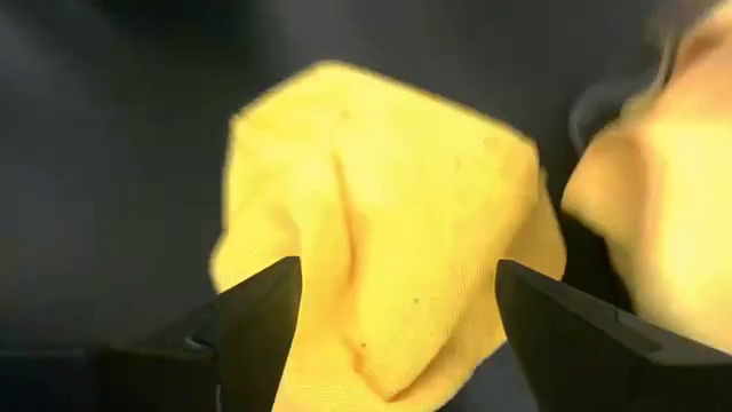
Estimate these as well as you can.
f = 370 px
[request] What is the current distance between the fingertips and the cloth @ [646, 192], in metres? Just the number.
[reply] 0.095
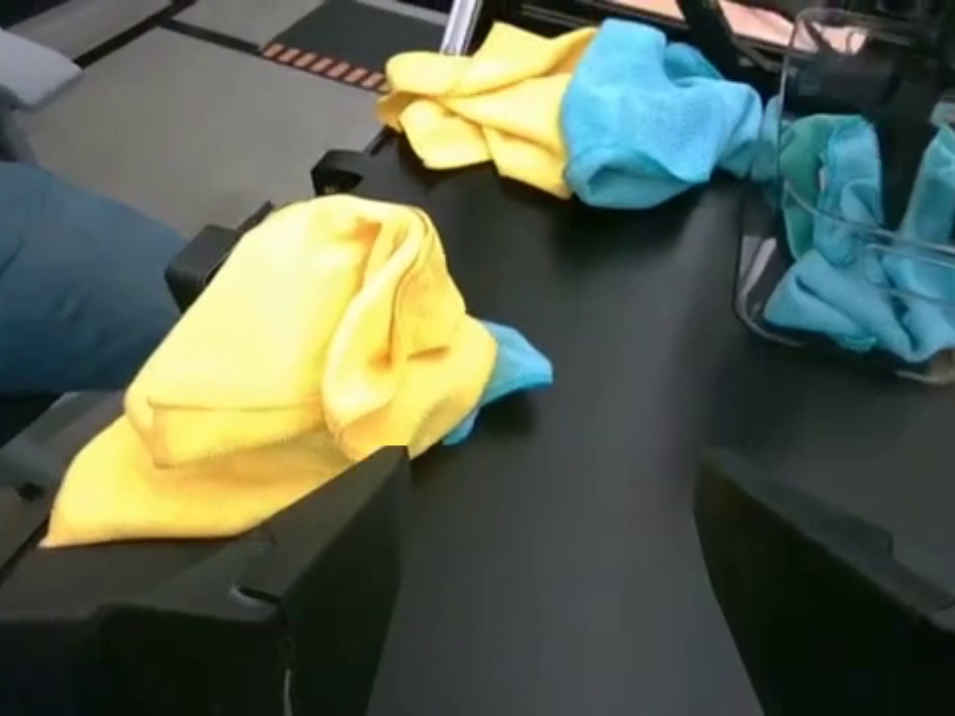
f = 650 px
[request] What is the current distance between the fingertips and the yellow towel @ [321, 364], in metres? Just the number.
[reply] 0.193
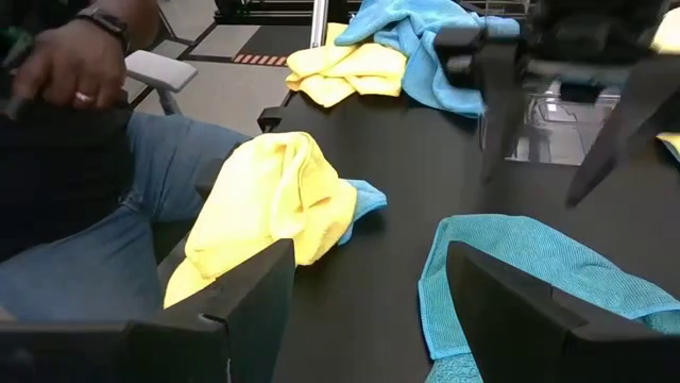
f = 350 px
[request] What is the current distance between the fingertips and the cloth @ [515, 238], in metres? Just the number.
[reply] 0.262
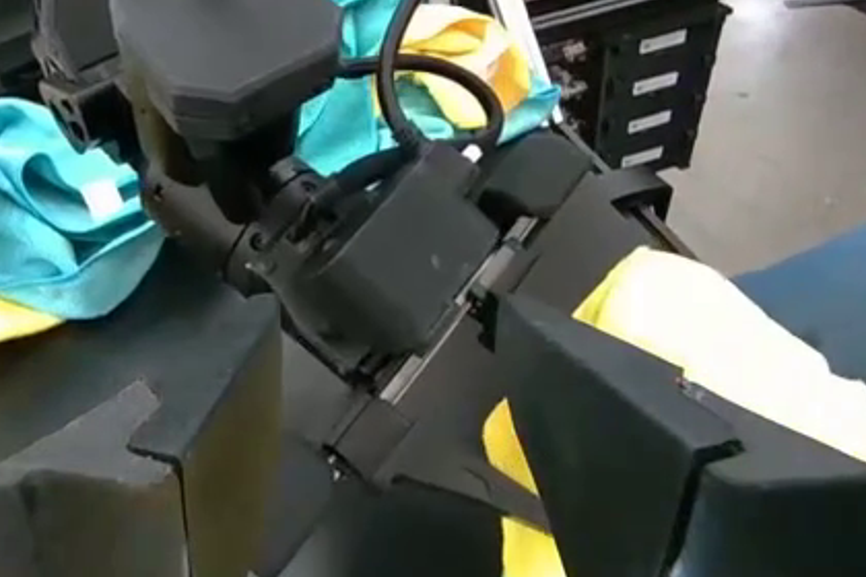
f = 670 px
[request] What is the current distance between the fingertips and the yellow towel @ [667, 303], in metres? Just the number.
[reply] 0.183
